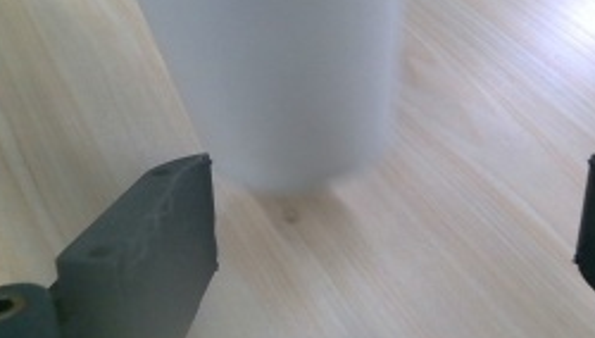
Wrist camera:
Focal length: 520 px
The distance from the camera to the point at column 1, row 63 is 21 cm.
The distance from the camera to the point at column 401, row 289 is 16 cm.
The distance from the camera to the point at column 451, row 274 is 16 cm.
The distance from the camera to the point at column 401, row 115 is 21 cm.
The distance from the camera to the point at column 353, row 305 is 15 cm.
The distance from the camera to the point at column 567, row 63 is 26 cm.
